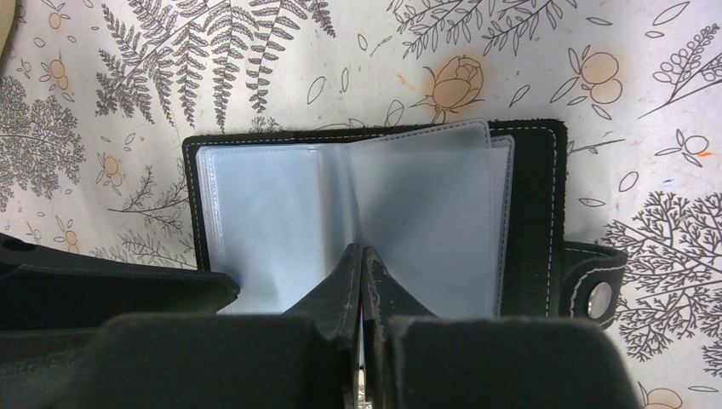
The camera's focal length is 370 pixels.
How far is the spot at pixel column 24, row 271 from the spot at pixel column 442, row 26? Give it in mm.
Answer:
169 millimeters.
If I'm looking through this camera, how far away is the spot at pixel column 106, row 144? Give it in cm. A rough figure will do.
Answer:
19 centimeters.
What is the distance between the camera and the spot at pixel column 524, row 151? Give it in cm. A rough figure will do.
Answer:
12 centimeters.
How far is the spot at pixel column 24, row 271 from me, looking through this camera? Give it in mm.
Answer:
127 millimeters.
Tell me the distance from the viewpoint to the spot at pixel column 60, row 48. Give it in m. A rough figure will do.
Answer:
0.19 meters.
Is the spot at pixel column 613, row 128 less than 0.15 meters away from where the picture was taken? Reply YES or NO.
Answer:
YES.
